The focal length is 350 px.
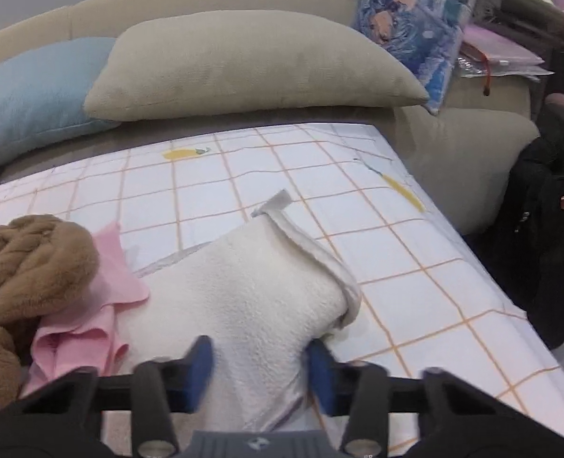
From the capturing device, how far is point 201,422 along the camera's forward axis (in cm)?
11.9

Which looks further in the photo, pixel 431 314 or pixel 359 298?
pixel 431 314

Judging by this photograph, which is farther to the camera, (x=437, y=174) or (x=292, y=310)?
(x=437, y=174)

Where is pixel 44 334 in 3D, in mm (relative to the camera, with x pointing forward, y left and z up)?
(138, 116, -49)

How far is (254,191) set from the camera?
11.76 inches

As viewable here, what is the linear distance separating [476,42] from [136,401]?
817mm

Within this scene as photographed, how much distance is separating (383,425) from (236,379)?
0.08 metres

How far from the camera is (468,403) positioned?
0.232 ft

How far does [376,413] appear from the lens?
0.221ft

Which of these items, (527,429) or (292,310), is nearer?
(527,429)

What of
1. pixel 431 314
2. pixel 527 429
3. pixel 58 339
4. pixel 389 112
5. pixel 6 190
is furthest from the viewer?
pixel 389 112

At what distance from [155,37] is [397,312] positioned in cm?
49.8

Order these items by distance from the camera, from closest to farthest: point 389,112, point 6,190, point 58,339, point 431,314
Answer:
point 58,339, point 431,314, point 6,190, point 389,112

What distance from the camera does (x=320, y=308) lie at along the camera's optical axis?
0.483ft

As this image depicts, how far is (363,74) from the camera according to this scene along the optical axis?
0.45 metres

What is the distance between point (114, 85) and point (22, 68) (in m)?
0.28

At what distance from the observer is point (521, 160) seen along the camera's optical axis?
56.6 centimetres

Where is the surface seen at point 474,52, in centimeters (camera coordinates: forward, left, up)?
(57.1, -38.8, 36.4)

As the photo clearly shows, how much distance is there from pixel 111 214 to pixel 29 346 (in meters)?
0.15

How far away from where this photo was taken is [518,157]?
0.61m

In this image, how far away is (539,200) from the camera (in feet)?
1.64

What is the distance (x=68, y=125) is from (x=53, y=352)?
14.89 inches

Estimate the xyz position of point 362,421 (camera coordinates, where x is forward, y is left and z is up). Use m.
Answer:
(0.065, -0.017, -0.040)
